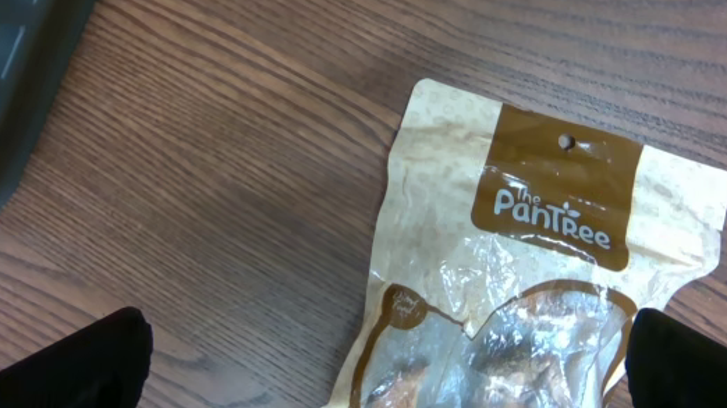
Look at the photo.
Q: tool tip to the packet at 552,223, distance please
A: About 12.8 cm
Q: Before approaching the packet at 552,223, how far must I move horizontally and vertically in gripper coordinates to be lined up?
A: 7.5 cm to the right, 3.4 cm down
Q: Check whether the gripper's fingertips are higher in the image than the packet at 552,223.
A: No
